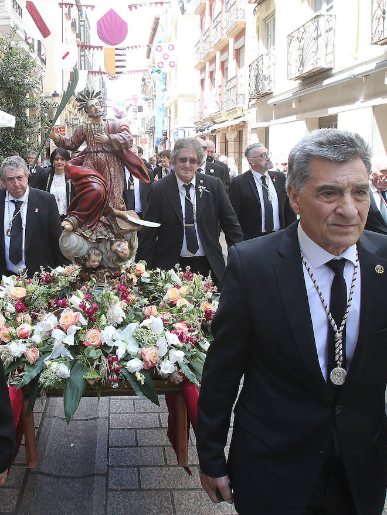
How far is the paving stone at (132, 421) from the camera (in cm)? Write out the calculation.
Opposite edges: (109, 421), (159, 420)
Real size ≈ 39.5 cm
Size in the image = √((159 - 109)² + (421 - 420)²) = 50 px
Focal length ≈ 540 px
Distance = focal length × real size / size in the image = 540 × 39.5 / 50 = 426.6 cm
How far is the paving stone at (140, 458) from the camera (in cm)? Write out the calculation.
Opposite edges: (109, 457), (164, 456)
Real size ≈ 38.5 cm
Size in the image = √((164 - 109)² + (457 - 456)²) = 55 px
Distance = focal length × real size / size in the image = 540 × 38.5 / 55 = 378.0 cm
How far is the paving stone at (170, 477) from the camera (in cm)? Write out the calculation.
Opposite edges: (139, 476), (199, 478)
Real size ≈ 38.1 cm
Size in the image = √((199 - 139)² + (478 - 476)²) = 60 px
Distance = focal length × real size / size in the image = 540 × 38.1 / 60 = 342.9 cm
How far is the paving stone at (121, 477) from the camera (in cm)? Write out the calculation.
Opposite edges: (108, 477), (138, 477)
Real size ≈ 19.3 cm
Size in the image = 138 - 108 = 30 px
Distance = focal length × real size / size in the image = 540 × 19.3 / 30 = 347.4 cm
